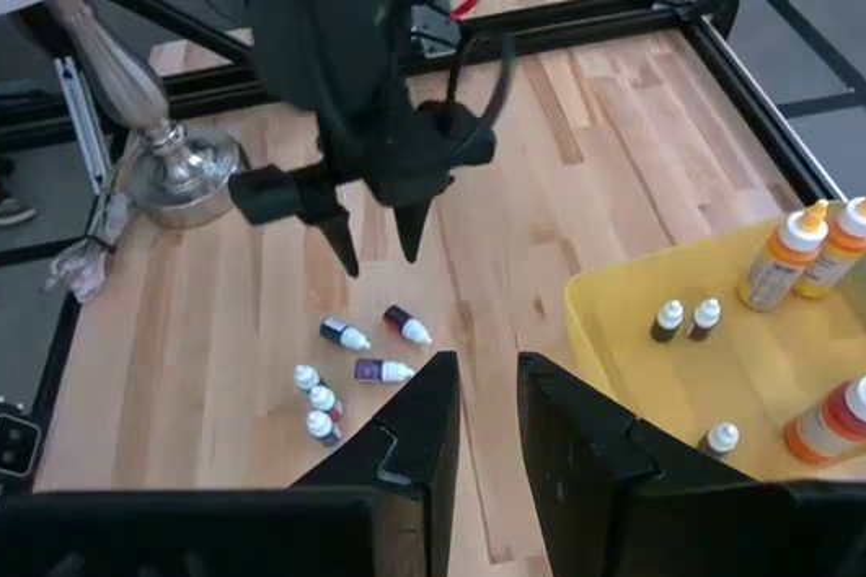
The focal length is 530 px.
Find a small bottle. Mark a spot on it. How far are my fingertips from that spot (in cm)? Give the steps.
Where the fingertips would meet: pixel (497, 380), depth ≈ 10.9 cm
Small bottle: pixel (788, 253), depth ≈ 39.1 cm
Forward = object depth - fingertip depth = 39.1 - 10.9 = 28.2 cm
Right of the fingertips ≈ 24.4 cm
Down from the fingertips ≈ -4.6 cm
Straight-line distance = √(forward² + right² + down²) = √(28.2² + 24.4² + (-4.6)²) = 37.6 cm
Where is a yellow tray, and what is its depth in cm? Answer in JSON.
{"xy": [746, 377], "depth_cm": 42.4}
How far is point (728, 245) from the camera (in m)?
0.433
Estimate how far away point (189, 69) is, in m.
0.722
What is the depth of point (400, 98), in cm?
29.8
